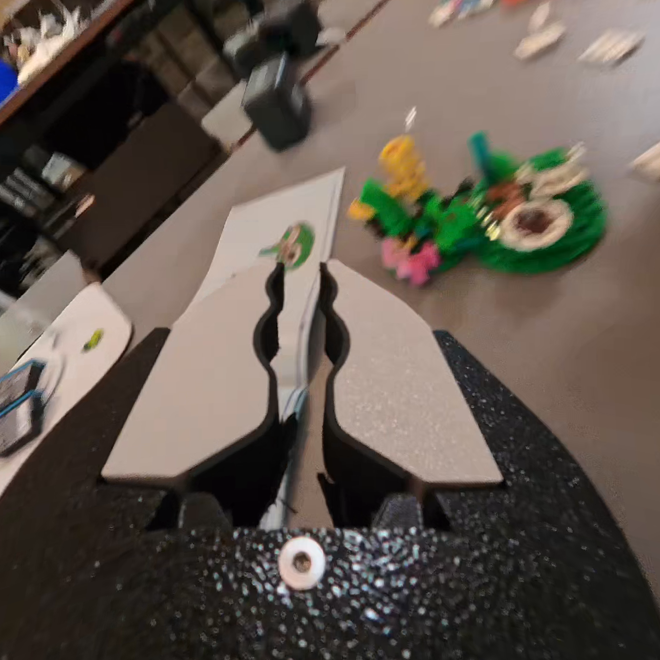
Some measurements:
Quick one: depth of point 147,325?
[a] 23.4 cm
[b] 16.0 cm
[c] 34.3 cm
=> [c] 34.3 cm
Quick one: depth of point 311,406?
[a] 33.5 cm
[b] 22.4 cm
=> [b] 22.4 cm
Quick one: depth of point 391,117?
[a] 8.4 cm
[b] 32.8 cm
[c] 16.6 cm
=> [b] 32.8 cm
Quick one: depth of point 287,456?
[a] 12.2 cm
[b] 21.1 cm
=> [b] 21.1 cm
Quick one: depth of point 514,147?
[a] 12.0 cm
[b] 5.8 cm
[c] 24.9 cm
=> [c] 24.9 cm
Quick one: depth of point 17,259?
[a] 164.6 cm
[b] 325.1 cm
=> [a] 164.6 cm
